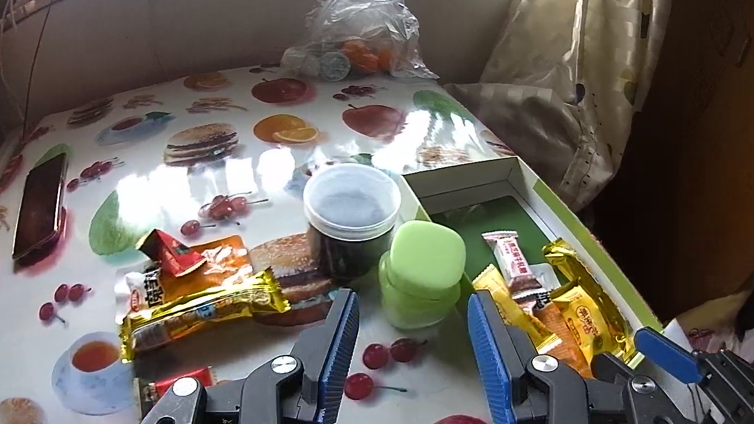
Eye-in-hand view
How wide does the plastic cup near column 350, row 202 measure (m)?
My estimate is 0.061 m.

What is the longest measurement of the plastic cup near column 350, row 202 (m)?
It's 0.087 m long.

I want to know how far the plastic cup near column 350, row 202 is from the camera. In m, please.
0.233 m.

